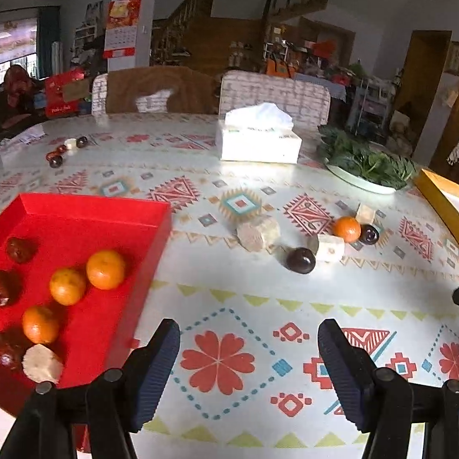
From the camera's viewpoint, would 'go right of the dark round fruit at (300, 261)' be a good hint for finding the orange at (105, 267)?
[a] no [b] yes
Answer:
[a]
After a left-right flip of the image, is the dark round fruit at (300, 261) to the left or right of the orange at (105, 267)?
[a] left [b] right
Answer:
[a]
Which way should the camera turn, left or right, for the shallow red plastic tray at (68, 227) to still be visible after whatever is at the centre of the current view has left the frame?
[a] left [b] right
Answer:
[a]
